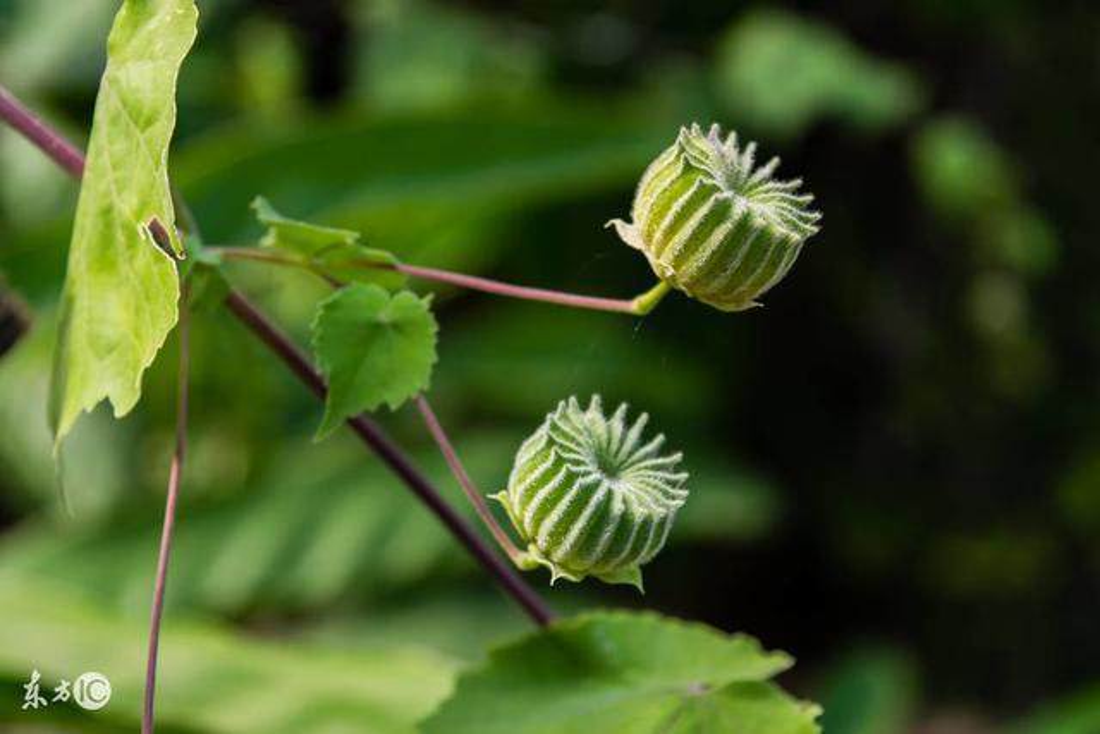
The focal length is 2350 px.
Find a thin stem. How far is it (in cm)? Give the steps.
Pixel: (471, 282)
Edges: (210, 248), (657, 303)
Size in pixels = sqrt((657 - 210)^2 + (303 - 248)^2) = 450 px
Physical size ≈ 4.7 cm
Distance from the camera = focal length * physical size / size in pixels = 2350 * 4.7 / 450 = 24.5 cm
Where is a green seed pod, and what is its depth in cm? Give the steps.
Pixel: (717, 220)
Edges: (641, 177), (793, 262)
Size in pixels = sqrt((793 - 641)^2 + (262 - 177)^2) = 174 px
Physical size ≈ 1.7 cm
Distance from the camera = focal length * physical size / size in pixels = 2350 * 1.7 / 174 = 23.0 cm
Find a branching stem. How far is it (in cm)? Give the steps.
Pixel: (394, 459)
Edges: (229, 294), (549, 621)
Size in pixels = sqrt((549 - 229)^2 + (621 - 294)^2) = 458 px
Physical size ≈ 5.2 cm
Distance from the camera = focal length * physical size / size in pixels = 2350 * 5.2 / 458 = 26.7 cm
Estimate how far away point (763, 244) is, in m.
0.236
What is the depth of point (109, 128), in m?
0.248
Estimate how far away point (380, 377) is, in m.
0.254
